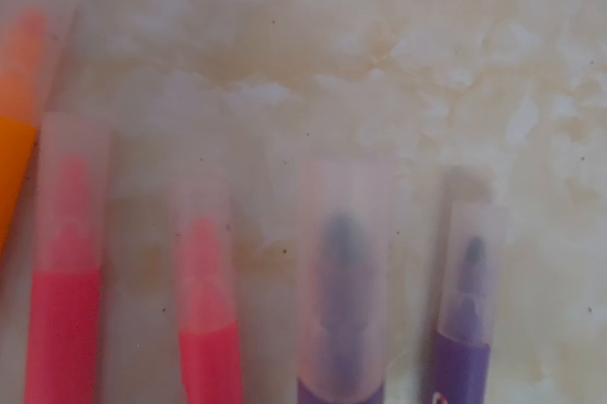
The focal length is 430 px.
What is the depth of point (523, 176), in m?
0.130
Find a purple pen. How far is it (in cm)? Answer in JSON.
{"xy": [455, 390], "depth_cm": 11.7}
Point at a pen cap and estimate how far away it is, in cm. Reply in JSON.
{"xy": [72, 172], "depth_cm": 11.3}
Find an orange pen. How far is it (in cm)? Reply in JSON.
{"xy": [34, 8], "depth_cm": 11.1}
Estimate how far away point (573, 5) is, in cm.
13.1
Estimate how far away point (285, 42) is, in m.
0.121
